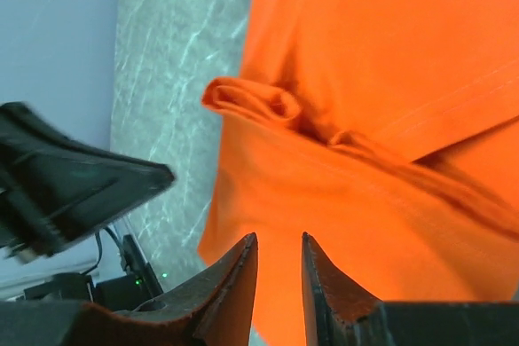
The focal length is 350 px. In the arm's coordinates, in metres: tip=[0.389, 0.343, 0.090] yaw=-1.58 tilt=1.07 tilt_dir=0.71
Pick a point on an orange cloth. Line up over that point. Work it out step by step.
Orange cloth: pixel (395, 122)
Where the gripper would land: (368, 221)
Gap right in the picture: about 0.017 m
Gap up in the picture: about 0.051 m
Picture right, in the arm's axes = (cos(yaw), sin(yaw)) = (cos(-1.58), sin(-1.58)) = (-0.009, -1.000)
Picture up, in the arm's axes = (-sin(yaw), cos(yaw)) = (1.000, -0.009)
Move = gap right * picture right + gap up * picture up = 0.017 * (-0.009, -1.000) + 0.051 * (1.000, -0.009) = (0.051, -0.017) m
Target = tip + move = (0.389, 0.343) + (0.051, -0.017) = (0.440, 0.326) m
Length of the move = sqrt(0.051^2 + (-0.017)^2) = 0.054 m
Lined up before the move (within 0.02 m)? 0.054 >= 0.02, so no
